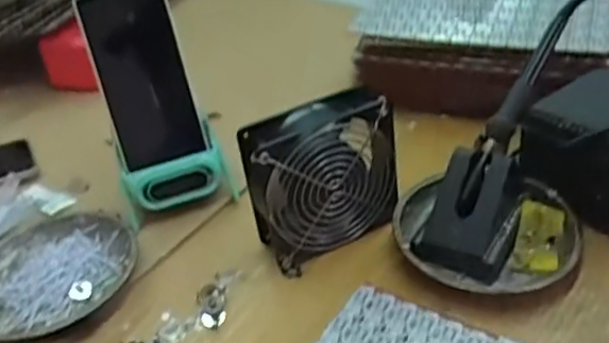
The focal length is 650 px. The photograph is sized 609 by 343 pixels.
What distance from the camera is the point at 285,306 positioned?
52.4cm

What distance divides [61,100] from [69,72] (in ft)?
0.122

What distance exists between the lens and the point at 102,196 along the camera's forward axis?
0.649 metres

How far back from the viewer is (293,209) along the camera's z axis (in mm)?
518

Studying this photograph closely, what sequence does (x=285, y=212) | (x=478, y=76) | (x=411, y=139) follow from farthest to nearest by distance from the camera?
(x=411, y=139), (x=478, y=76), (x=285, y=212)

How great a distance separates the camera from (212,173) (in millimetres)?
588

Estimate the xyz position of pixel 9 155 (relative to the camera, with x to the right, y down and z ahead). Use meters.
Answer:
(-0.328, -0.018, 0.729)

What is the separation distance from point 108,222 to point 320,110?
221mm

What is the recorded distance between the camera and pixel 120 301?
1.715 feet

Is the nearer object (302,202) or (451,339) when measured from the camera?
(451,339)

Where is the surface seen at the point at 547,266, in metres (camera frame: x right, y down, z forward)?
(0.186, 0.072, 0.493)

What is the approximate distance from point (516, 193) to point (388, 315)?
0.553ft

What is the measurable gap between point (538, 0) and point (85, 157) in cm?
50.4

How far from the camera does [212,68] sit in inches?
47.61

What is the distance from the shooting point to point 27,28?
77.1 cm

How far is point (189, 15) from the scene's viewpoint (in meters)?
1.127

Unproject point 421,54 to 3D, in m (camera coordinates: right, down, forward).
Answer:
(0.117, -0.117, 0.648)

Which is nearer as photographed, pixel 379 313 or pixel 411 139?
pixel 379 313

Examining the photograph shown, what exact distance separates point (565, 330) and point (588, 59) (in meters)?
0.271

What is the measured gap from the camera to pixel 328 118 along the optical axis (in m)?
0.520

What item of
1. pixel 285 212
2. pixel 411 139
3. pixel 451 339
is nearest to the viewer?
pixel 451 339

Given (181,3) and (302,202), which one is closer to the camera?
(302,202)

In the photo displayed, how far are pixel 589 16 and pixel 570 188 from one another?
0.606 ft
